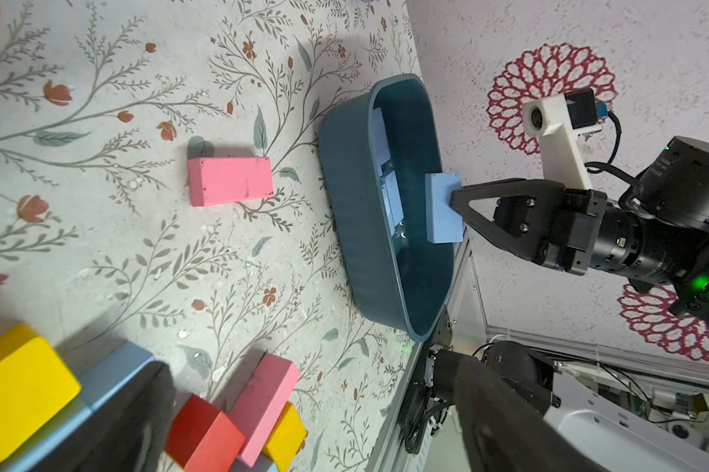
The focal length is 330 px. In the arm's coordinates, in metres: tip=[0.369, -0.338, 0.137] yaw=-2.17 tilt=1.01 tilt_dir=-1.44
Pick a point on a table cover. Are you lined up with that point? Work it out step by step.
Table cover: pixel (130, 104)
Spot straight below the gripper: (132, 311)
Gap right in the picture ≈ -0.010 m
Gap up in the picture ≈ 0.110 m
Picture right, in the arm's axes = (cos(yaw), sin(yaw)) = (cos(-2.17), sin(-2.17)) = (-0.564, -0.826)
Picture up, in the arm's axes = (-sin(yaw), cos(yaw)) = (0.826, -0.564)
Move = gap right * picture right + gap up * picture up = -0.010 * (-0.564, -0.826) + 0.110 * (0.826, -0.564) = (0.097, -0.054) m
New position = tip + move = (0.369, -0.338) + (0.097, -0.054) = (0.466, -0.392) m
Distance to move = sqrt(0.097^2 + (-0.054)^2) = 0.111 m
Lined up (within 0.02 m)? 0.111 >= 0.02, so no
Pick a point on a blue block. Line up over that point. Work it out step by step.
Blue block: pixel (443, 207)
Spot straight below the gripper: (132, 311)
Gap right in the picture ≈ 0.229 m
Gap up in the picture ≈ 0.063 m
Picture right, in the arm's axes = (cos(yaw), sin(yaw)) = (cos(-2.17), sin(-2.17)) = (-0.564, -0.826)
Picture up, in the arm's axes = (-sin(yaw), cos(yaw)) = (0.826, -0.564)
Move = gap right * picture right + gap up * picture up = 0.229 * (-0.564, -0.826) + 0.063 * (0.826, -0.564) = (-0.077, -0.225) m
New position = tip + move = (0.369, -0.338) + (-0.077, -0.225) = (0.292, -0.563) m
Distance to move = sqrt((-0.077)^2 + (-0.225)^2) = 0.238 m
Already lined up (within 0.02 m)? 0.238 >= 0.02, so no
